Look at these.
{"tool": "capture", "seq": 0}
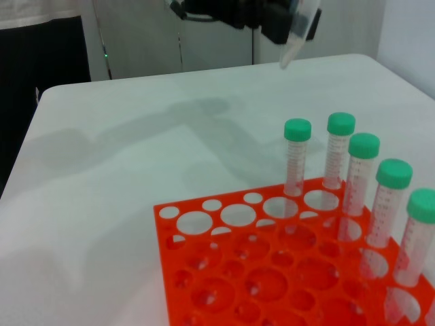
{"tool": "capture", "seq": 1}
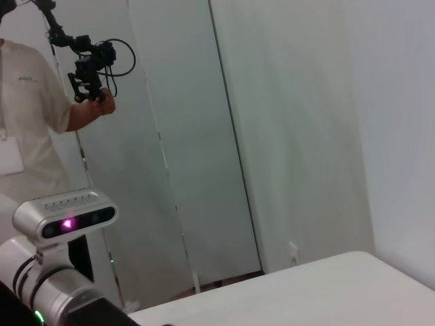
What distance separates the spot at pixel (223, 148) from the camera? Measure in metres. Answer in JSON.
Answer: {"answer_m": 1.960}
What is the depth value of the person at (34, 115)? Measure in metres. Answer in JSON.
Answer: {"answer_m": 1.195}
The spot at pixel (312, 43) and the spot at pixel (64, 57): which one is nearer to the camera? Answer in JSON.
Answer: {"answer": "spot at pixel (312, 43)"}
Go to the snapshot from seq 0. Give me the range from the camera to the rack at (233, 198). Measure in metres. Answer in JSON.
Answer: {"answer_m": 0.366}
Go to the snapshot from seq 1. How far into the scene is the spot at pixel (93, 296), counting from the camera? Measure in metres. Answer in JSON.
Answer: {"answer_m": 0.373}
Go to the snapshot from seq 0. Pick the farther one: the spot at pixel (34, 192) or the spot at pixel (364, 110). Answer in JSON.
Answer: {"answer": "spot at pixel (364, 110)"}
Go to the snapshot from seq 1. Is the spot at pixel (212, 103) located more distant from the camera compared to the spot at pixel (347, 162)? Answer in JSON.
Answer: {"answer": true}
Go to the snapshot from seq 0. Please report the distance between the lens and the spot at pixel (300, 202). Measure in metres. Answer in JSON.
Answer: {"answer_m": 0.356}
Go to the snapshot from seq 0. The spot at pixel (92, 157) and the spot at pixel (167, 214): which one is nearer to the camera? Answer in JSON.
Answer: {"answer": "spot at pixel (167, 214)"}
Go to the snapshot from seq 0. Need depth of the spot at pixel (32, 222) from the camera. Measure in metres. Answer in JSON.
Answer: {"answer_m": 0.435}
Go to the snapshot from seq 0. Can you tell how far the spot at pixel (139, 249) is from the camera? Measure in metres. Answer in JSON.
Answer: {"answer_m": 0.401}
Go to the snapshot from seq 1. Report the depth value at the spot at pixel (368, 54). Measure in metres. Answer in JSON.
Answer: {"answer_m": 0.672}
